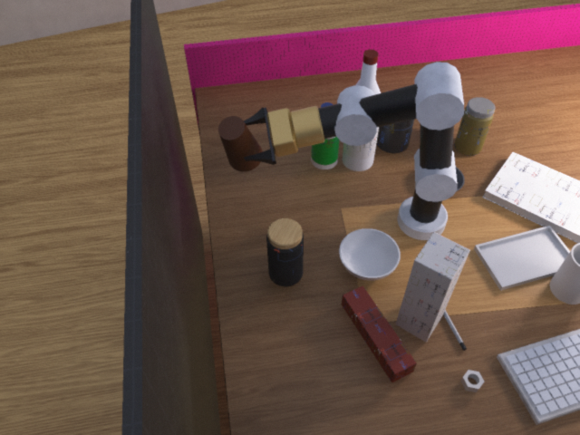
Quick one: depth of the tray at x=523, y=256?
Approximately 115.0 cm.
please estimate depth for the jar at x=285, y=252
Approximately 101.4 cm.
Out of the box at x=378, y=334 and the bowl at x=369, y=254, which one is the farther away?
The bowl.
In this photo, does the spot at pixel x=436, y=150 lie less than 60 cm from the point the shot was taken from? Write 1 for yes and 0 for no.
0
Tell me the distance from the camera to the spot at pixel x=512, y=155.
Approximately 131.3 cm.
Which is the closer of the two, the spot at pixel x=565, y=393 or the spot at pixel x=526, y=237?
The spot at pixel x=565, y=393.
Tell me the distance from the viewpoint to the spot at pixel x=172, y=217.
Approximately 109.3 cm.
Tell me how far into the scene the spot at pixel x=494, y=266 sits, measured from the camera.
Approximately 113.5 cm.
